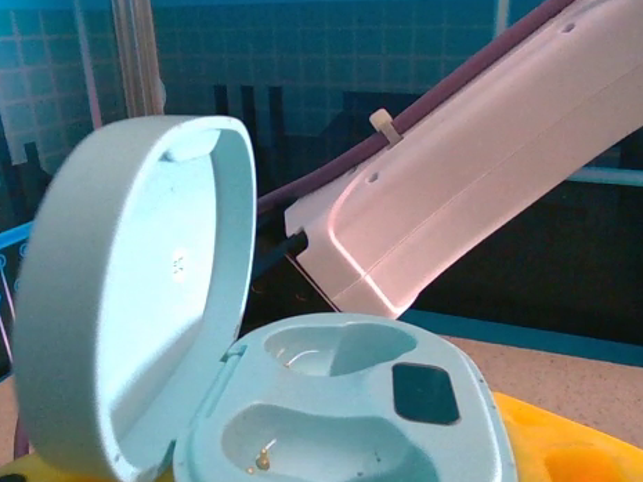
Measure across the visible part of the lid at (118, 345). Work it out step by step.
True size ≈ 3.8 cm
Opposite edges: (87, 473), (174, 118)
Size in the image = sqrt((174 - 87)^2 + (473 - 118)^2) = 366 px
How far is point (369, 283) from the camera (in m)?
0.211
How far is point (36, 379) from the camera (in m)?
0.048
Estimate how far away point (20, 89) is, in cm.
62.7
